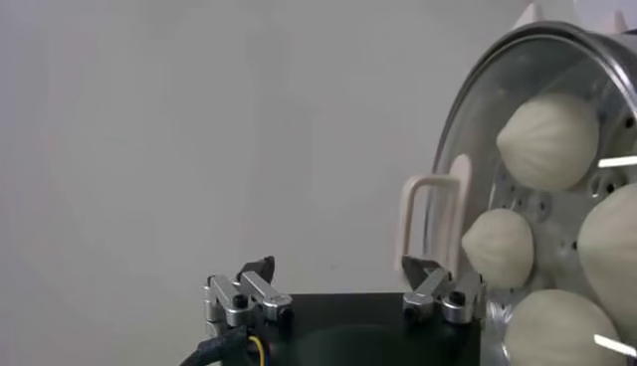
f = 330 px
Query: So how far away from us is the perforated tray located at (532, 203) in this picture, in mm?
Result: Maybe 306 mm.
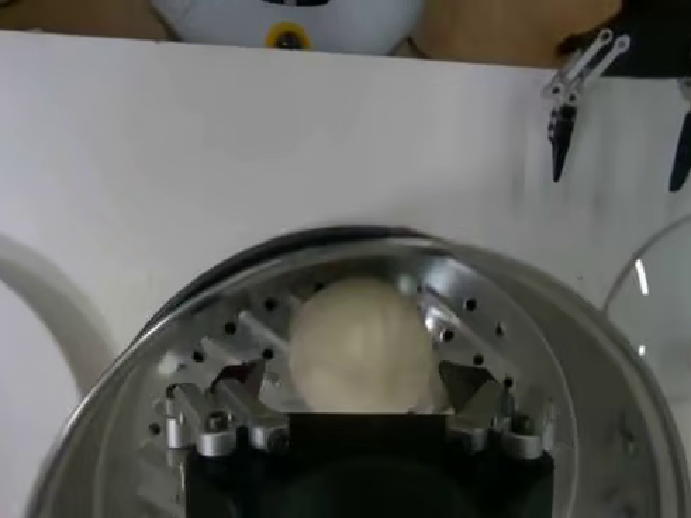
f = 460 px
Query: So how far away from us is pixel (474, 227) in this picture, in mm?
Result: Maybe 417 mm.
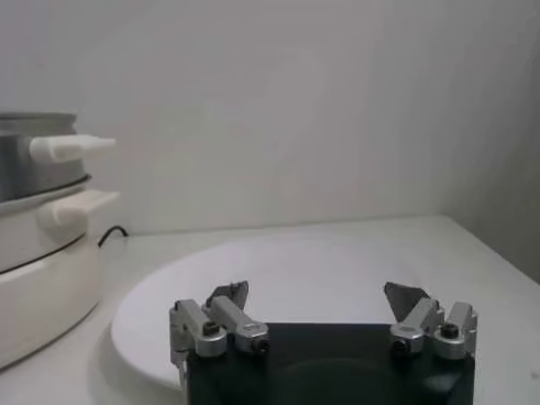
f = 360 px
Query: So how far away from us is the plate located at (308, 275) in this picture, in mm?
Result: Maybe 444 mm.
